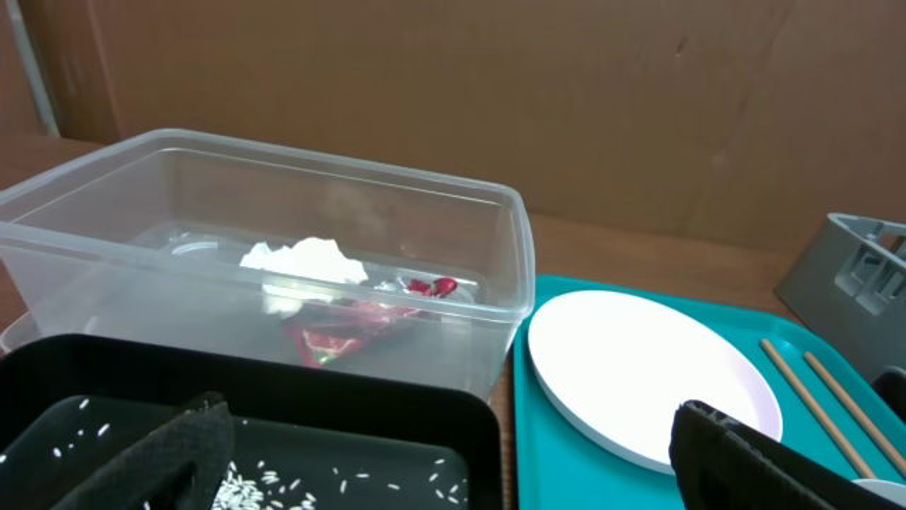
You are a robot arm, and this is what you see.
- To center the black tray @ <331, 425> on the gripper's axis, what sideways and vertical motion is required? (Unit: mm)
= 74 left and 142 down
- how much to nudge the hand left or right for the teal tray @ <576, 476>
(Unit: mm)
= 75 right
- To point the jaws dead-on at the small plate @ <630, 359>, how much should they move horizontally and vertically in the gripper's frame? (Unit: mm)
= 145 right and 169 down
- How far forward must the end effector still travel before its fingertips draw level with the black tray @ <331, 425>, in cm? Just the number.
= 13.3
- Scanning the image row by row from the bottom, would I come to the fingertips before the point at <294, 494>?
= no
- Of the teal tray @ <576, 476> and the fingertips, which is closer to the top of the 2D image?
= the fingertips
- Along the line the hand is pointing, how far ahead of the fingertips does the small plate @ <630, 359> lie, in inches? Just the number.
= 9.1
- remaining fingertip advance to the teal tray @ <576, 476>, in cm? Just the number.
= 12.1
